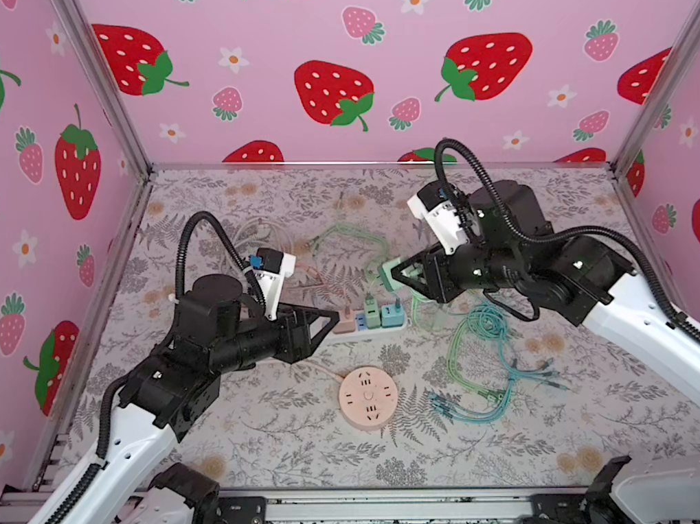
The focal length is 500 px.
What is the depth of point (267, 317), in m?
0.657
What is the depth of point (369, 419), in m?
0.833
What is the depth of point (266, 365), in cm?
92.0
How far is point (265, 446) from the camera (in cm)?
83.3
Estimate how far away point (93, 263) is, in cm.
105.7
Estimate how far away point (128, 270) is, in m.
1.052
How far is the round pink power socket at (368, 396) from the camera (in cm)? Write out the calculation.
Opposite edges: (338, 396), (397, 396)
Physical span: about 10.1 cm
Apparent span = 397 - 338 = 59 px
Depth = focal length * physical span / apparent span = 500 * 10.1 / 59 = 85.6 cm
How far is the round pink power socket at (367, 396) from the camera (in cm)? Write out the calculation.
Opposite edges: (367, 367), (367, 426)
Physical span: about 9.6 cm
Apparent span = 426 - 367 = 59 px
Depth = focal length * physical span / apparent span = 500 * 9.6 / 59 = 81.4 cm
